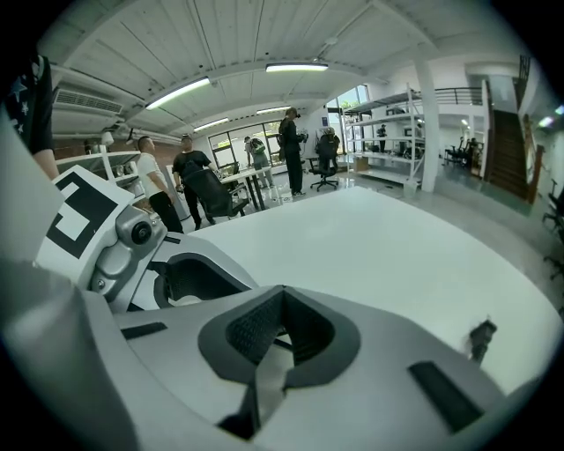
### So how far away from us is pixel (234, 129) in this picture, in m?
4.56 m

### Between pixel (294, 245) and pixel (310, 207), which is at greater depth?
pixel (310, 207)

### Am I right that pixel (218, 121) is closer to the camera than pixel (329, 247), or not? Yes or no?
no

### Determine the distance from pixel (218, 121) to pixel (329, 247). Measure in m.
5.15 m

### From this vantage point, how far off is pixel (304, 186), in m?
3.26 m

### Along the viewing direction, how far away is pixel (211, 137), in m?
4.58 m

